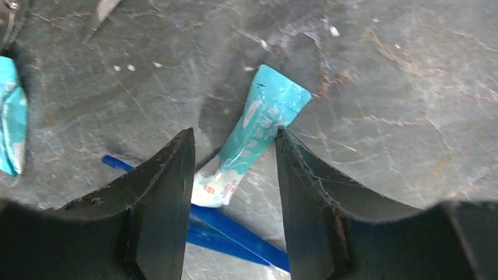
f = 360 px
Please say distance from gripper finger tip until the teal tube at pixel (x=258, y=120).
1.2 centimetres

